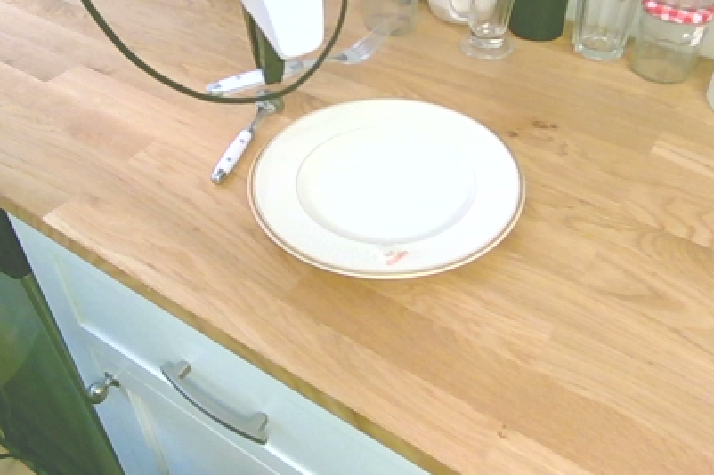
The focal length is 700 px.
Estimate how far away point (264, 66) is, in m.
0.657
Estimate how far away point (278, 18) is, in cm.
52.2
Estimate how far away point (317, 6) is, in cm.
53.2
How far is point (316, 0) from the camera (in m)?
0.528
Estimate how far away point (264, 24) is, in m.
0.564
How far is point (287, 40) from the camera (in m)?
0.537
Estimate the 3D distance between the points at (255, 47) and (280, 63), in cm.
2.7
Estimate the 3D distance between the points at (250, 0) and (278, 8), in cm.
7.4
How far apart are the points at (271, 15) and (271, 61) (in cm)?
13.8
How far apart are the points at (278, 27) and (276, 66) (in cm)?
14.1
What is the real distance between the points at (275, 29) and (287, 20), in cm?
1.2
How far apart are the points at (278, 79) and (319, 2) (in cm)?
16.4
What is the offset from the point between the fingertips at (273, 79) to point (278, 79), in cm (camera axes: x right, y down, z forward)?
0.6, 0.1, -0.8
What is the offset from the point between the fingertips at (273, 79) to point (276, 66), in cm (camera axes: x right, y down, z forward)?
0.7, -0.9, -2.3
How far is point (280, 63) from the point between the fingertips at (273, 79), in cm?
3.0
